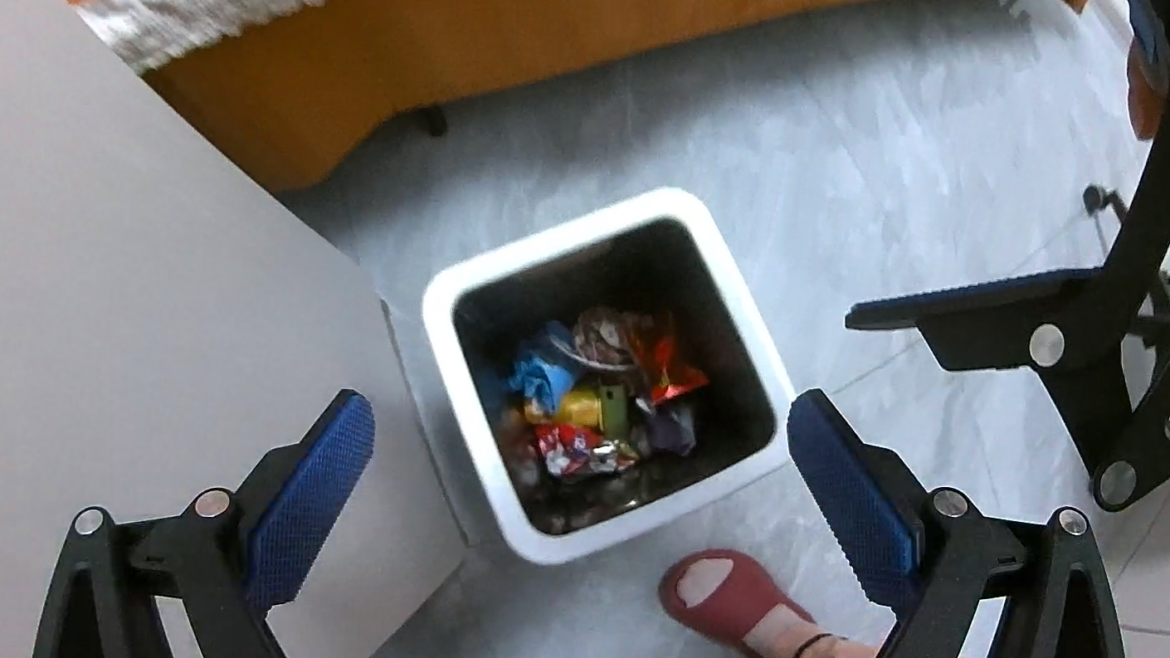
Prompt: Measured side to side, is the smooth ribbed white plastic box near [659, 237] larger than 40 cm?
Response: Nope.

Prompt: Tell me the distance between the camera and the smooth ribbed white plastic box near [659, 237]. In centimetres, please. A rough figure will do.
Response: 39

